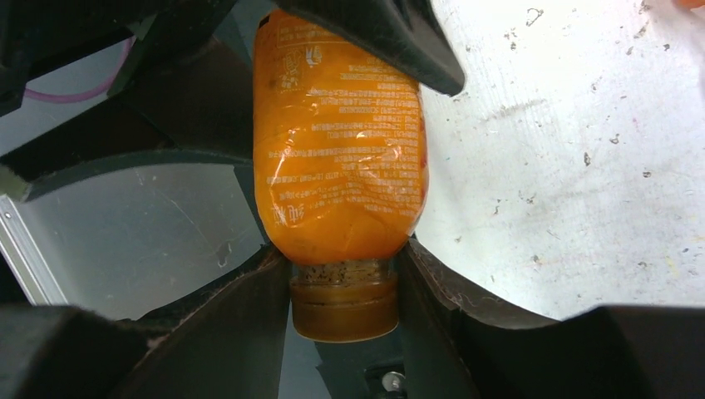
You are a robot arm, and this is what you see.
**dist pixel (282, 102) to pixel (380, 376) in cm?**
38 cm

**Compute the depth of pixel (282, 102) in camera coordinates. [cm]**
11 cm

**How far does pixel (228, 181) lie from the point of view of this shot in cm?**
40 cm

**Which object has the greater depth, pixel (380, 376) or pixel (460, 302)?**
Pixel (380, 376)

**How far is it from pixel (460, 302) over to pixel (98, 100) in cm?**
49 cm

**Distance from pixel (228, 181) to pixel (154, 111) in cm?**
28 cm

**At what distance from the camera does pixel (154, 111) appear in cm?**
12 cm

